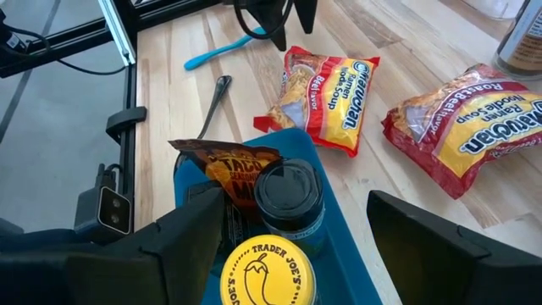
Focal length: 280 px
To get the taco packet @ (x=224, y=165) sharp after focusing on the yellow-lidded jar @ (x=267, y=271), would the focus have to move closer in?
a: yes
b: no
b
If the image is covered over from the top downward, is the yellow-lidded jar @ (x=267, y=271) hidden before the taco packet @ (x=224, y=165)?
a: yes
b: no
b
